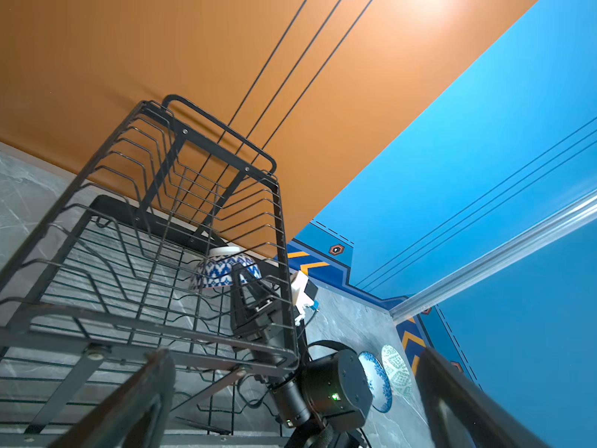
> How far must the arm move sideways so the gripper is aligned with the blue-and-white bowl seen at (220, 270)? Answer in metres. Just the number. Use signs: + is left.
0.108
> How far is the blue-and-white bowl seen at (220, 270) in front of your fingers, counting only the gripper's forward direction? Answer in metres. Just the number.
0.234
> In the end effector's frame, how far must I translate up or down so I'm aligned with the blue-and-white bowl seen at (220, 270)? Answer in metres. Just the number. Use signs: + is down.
0.135
